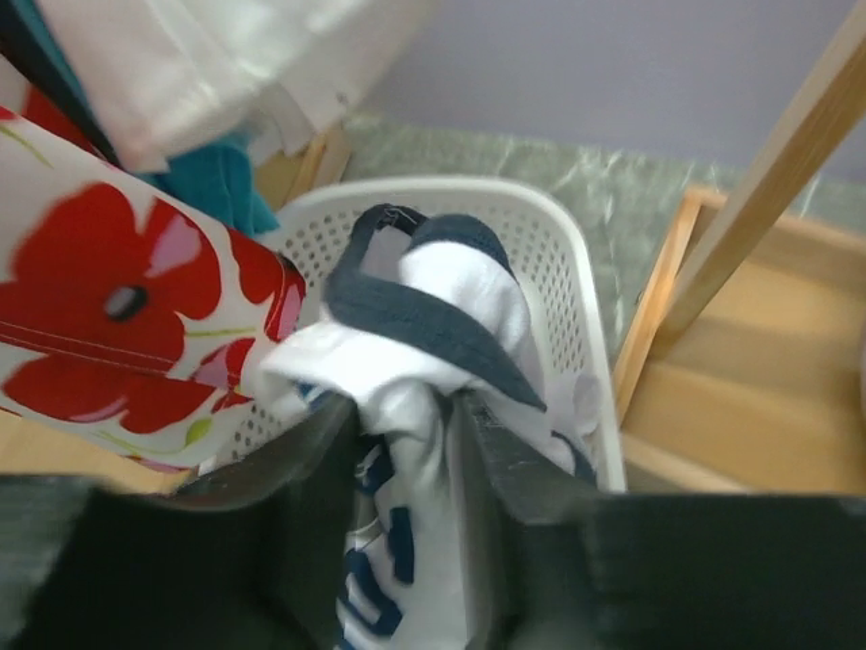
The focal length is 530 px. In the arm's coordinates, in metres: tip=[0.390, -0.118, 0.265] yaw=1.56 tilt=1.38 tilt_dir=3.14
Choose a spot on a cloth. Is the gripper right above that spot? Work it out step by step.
Cloth: at (403, 344)
Spot straight below the gripper: (410, 391)
Error right in the picture ≈ 0.000 m
Error up in the picture ≈ 0.004 m
Picture right, in the arm's axes = (cos(yaw), sin(yaw)) = (cos(1.56), sin(1.56)) = (0.011, 1.000)
Picture up, in the arm's axes = (-sin(yaw), cos(yaw)) = (-1.000, 0.011)
Move = error right × picture right + error up × picture up = 0.000 × (0.011, 1.000) + 0.004 × (-1.000, 0.011) = (-0.004, 0.000) m
Target = tip + move = (0.390, -0.118) + (-0.004, 0.000) = (0.386, -0.118) m
Length of the move = √((-0.004)² + 0.000²) = 0.004 m
Lined up (within 0.02 m)? 0.004 < 0.02, so yes
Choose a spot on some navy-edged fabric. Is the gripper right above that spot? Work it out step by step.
Navy-edged fabric: at (374, 305)
Spot straight below the gripper: (410, 391)
Error right in the picture ≈ -0.008 m
Error up in the picture ≈ 0.015 m
Picture right, in the arm's axes = (cos(yaw), sin(yaw)) = (cos(1.56), sin(1.56)) = (0.011, 1.000)
Picture up, in the arm's axes = (-sin(yaw), cos(yaw)) = (-1.000, 0.011)
Move = error right × picture right + error up × picture up = -0.008 × (0.011, 1.000) + 0.015 × (-1.000, 0.011) = (-0.015, -0.008) m
Target = tip + move = (0.390, -0.118) + (-0.015, -0.008) = (0.375, -0.126) m
Length of the move = √((-0.015)² + (-0.008)²) = 0.017 m
Lined up (within 0.02 m)? 0.017 < 0.02, so yes
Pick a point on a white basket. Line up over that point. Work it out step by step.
White basket: at (539, 236)
Spot straight below the gripper: (410, 391)
Error right in the picture ≈ 0.078 m
Error up in the picture ≈ 0.196 m
Picture right, in the arm's axes = (cos(yaw), sin(yaw)) = (cos(1.56), sin(1.56)) = (0.011, 1.000)
Picture up, in the arm's axes = (-sin(yaw), cos(yaw)) = (-1.000, 0.011)
Move = error right × picture right + error up × picture up = 0.078 × (0.011, 1.000) + 0.196 × (-1.000, 0.011) = (-0.195, 0.080) m
Target = tip + move = (0.390, -0.118) + (-0.195, 0.080) = (0.195, -0.038) m
Length of the move = √((-0.195)² + 0.080²) = 0.211 m
Lined up before moving (within 0.02 m)? 0.211 ≥ 0.02, so no
